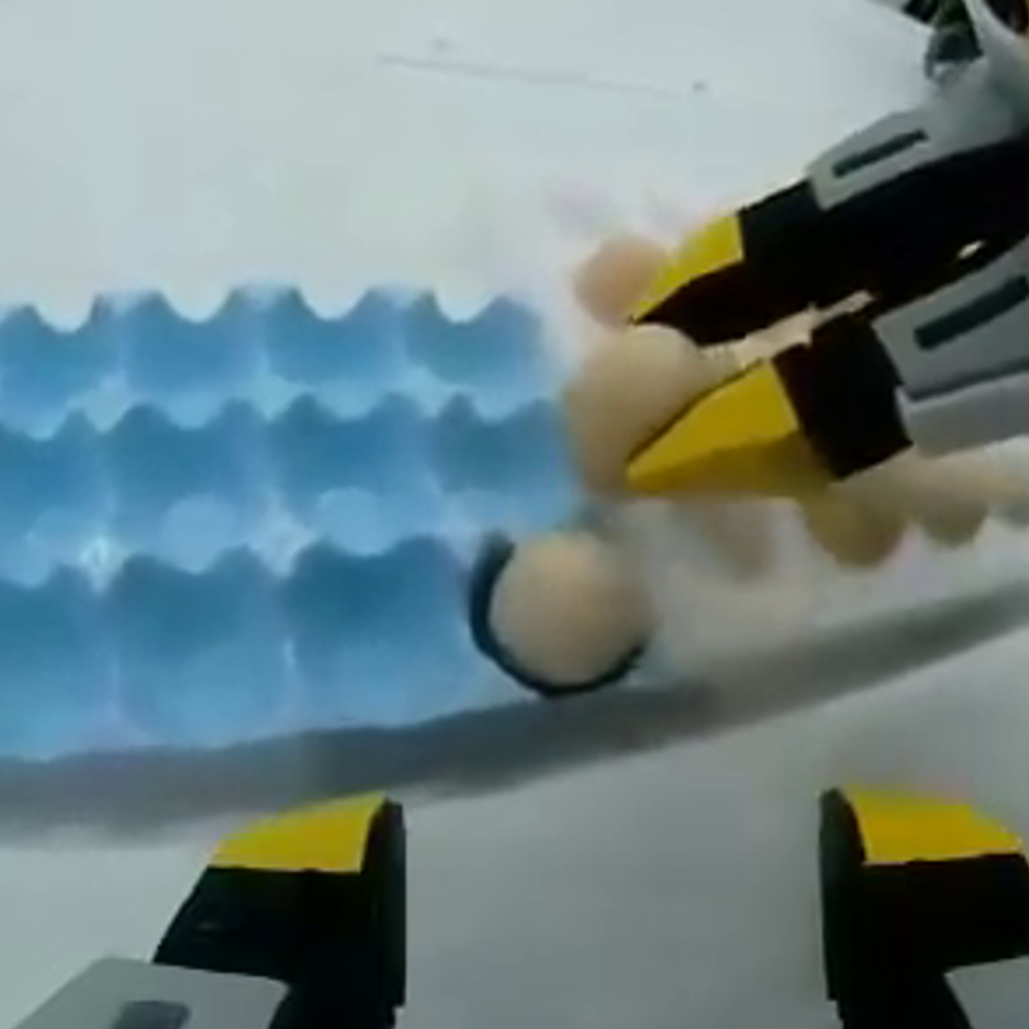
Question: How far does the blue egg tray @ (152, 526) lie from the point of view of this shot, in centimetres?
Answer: 17.4 cm

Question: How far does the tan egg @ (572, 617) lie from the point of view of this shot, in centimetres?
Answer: 18.3 cm

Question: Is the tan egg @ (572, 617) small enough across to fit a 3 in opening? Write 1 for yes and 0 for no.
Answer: 1

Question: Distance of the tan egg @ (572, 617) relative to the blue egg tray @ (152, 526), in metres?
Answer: 0.116 m

